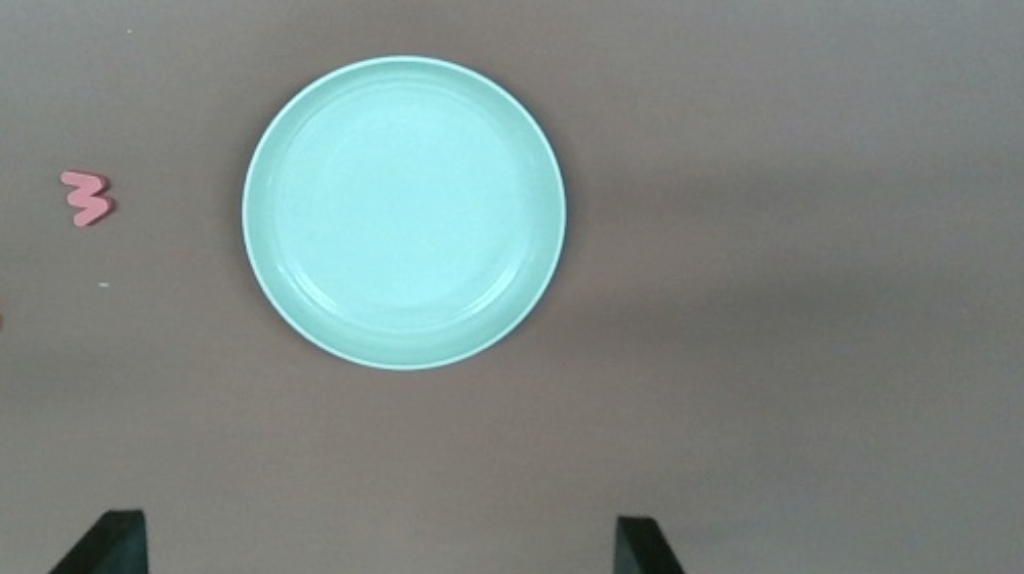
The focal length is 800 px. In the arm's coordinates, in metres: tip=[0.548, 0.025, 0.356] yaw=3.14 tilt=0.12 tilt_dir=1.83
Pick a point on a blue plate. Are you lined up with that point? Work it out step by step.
Blue plate: at (405, 210)
Going straight down, the gripper lands at: (399, 209)
Gap right in the image ≈ 0.004 m
Gap up in the image ≈ 0.000 m
Image right, in the arm's axes = (cos(yaw), sin(yaw)) = (cos(3.14), sin(3.14)) = (-1.000, 0.002)
Image up, in the arm's axes = (-sin(yaw), cos(yaw)) = (-0.002, -1.000)
Move = gap right * image right + gap up * image up = 0.004 * (-1.000, 0.002) + 0.000 * (-0.002, -1.000) = (-0.004, 0.000) m
New position = tip + move = (0.548, 0.025) + (-0.004, 0.000) = (0.544, 0.025) m
Distance to move = sqrt((-0.004)^2 + 0.000^2) = 0.004 m
Lined up (within 0.02 m)? 0.004 < 0.02, so yes
